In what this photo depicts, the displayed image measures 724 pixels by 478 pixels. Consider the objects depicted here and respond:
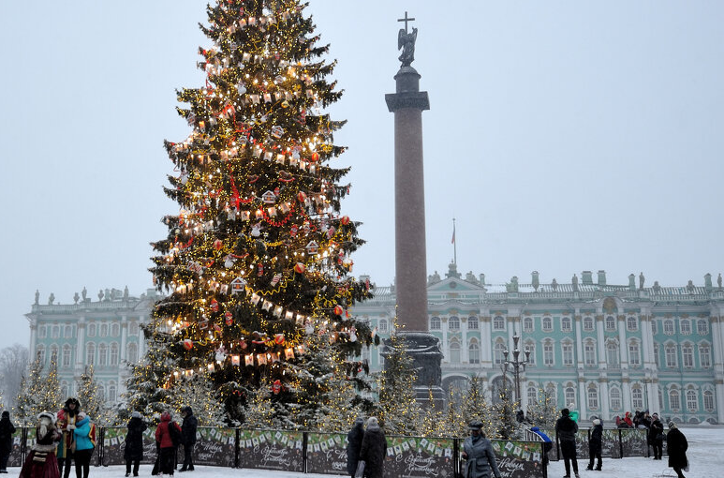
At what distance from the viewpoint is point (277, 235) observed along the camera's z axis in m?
20.4

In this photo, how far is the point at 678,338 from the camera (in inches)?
3064

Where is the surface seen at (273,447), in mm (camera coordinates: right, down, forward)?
(-1923, 4503, 17656)

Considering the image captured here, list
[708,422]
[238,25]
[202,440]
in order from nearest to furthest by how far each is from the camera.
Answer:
[202,440] < [238,25] < [708,422]

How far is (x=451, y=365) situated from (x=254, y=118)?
58932mm

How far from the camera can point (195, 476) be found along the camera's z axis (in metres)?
16.2

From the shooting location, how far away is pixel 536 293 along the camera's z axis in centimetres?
7920

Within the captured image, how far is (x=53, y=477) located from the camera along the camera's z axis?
12597 millimetres

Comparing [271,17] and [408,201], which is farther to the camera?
[408,201]

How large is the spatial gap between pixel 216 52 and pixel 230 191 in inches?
156

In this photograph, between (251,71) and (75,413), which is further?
(251,71)

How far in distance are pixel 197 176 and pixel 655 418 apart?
1675 cm

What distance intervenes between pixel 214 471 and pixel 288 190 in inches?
279

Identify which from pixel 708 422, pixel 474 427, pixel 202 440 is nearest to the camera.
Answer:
pixel 474 427

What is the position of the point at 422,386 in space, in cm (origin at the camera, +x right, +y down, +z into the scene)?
(249, 610, 3412)

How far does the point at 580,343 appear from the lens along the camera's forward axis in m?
77.9

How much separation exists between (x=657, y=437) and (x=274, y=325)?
1288 centimetres

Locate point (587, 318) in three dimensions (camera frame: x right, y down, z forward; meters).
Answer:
(21.26, 7.42, 78.41)

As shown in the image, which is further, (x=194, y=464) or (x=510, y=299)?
(x=510, y=299)

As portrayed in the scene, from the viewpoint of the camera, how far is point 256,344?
19817 millimetres

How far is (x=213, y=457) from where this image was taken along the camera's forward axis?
1801 cm

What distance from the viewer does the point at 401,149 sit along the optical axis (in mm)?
33487

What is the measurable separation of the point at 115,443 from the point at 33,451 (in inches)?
211
